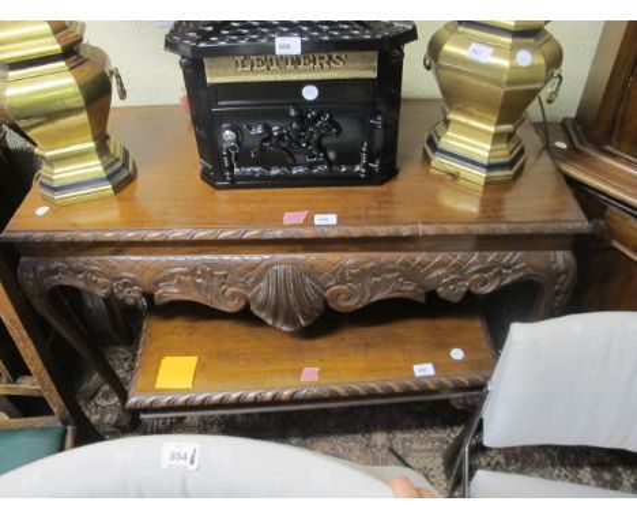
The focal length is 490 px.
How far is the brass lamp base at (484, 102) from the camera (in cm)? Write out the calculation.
Edge pixels: (483, 20), (482, 184)
Real size: about 29.4 cm
Size in the image = sqrt((483 - 482)^2 + (184 - 20)^2) = 164 px
Distance = focal length * real size / size in the image = 490 * 29.4 / 164 = 87.8 cm
